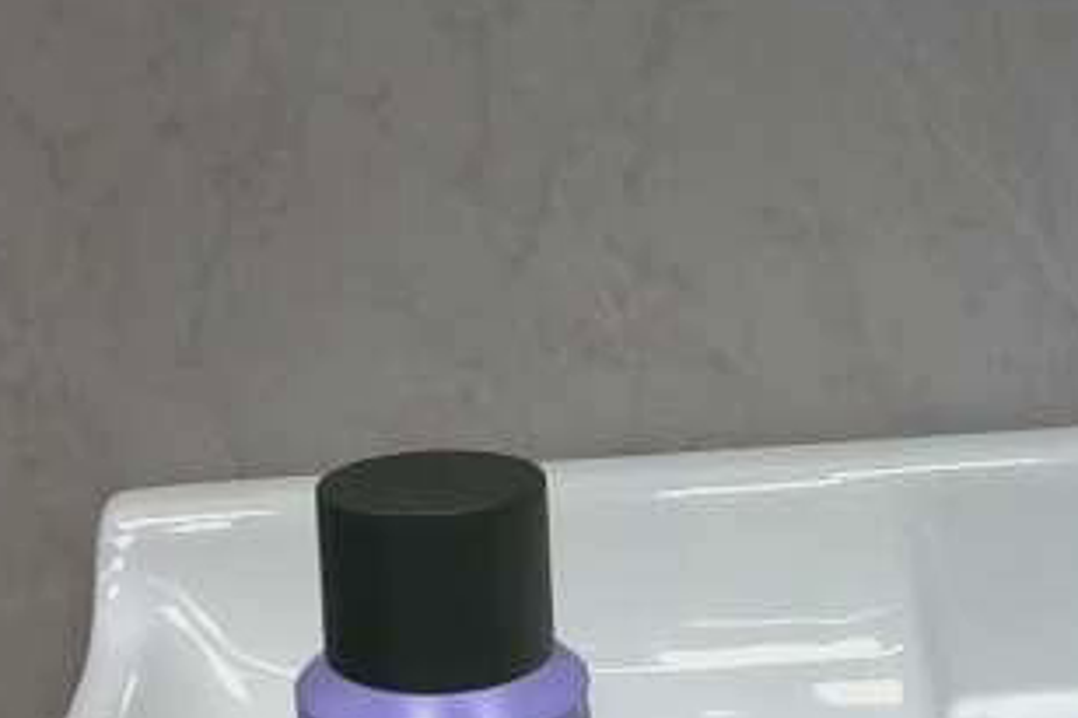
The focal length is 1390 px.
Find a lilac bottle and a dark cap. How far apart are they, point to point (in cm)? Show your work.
Lilac bottle: at (439, 705), depth: about 19.4 cm
Dark cap: at (432, 537), depth: about 19.1 cm
Offset in the image plane: about 2.4 cm
Depth offset = 19.4 - 19.1 = 0.3 cm
Total distance = sqrt(offset in the image plane^2 + depth offset^2) = sqrt(2.4^2 + 0.3^2) = 2.4 cm
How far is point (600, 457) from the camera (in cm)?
38.1
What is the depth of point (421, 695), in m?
0.195
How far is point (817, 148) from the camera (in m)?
0.358
